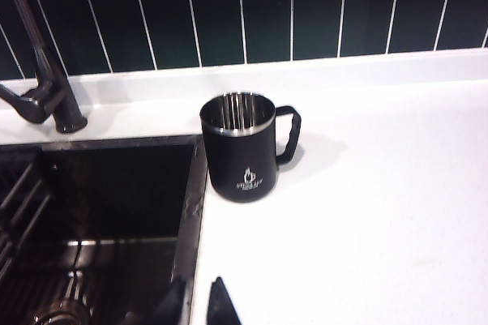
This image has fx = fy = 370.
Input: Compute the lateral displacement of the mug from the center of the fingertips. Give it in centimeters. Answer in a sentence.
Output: In the left-right direction, the mug is displaced from the claw by 1.2 cm right.
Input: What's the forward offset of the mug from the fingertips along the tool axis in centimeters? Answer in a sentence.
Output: The forward distance from the fingertips along the gripper's pointing direction to the mug is 26.9 cm.
